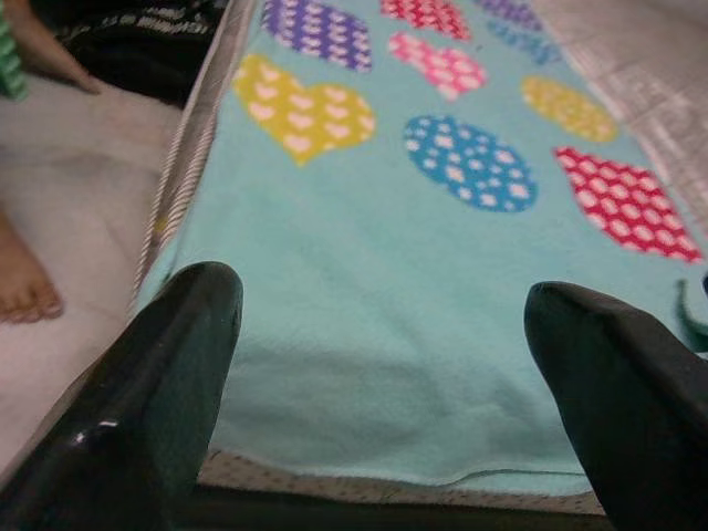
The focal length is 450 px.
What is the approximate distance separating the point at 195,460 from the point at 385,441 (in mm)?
184

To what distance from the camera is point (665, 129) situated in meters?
0.652

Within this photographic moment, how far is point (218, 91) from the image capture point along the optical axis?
34.7cm

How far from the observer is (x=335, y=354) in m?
0.230

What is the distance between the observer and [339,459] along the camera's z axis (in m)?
0.245

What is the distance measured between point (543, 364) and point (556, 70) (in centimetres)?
67.3

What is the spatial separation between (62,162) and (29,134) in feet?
0.271

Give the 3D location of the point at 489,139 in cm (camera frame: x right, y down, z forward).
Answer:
(12.6, -12.2, 43.8)

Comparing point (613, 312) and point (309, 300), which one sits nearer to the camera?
point (613, 312)

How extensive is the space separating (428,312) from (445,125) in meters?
0.231

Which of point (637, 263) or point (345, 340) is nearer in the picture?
point (345, 340)

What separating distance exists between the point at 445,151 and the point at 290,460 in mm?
281

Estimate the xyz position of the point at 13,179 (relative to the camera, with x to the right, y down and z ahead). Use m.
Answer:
(-0.588, -0.146, 0.764)

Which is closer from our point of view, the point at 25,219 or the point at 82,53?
the point at 25,219

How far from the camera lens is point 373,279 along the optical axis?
27.0cm

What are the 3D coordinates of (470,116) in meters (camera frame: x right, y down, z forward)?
(0.112, -0.151, 0.459)

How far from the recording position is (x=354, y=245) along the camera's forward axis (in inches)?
11.18

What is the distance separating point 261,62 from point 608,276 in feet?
1.091

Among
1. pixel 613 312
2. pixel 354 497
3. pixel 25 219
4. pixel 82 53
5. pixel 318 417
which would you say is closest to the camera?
pixel 613 312

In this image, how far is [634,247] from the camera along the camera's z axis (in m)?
0.402

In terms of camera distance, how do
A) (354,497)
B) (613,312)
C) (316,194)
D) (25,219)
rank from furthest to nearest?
(25,219)
(354,497)
(316,194)
(613,312)

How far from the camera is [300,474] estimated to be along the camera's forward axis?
0.248 metres

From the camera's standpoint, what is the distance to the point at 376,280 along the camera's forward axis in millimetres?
270
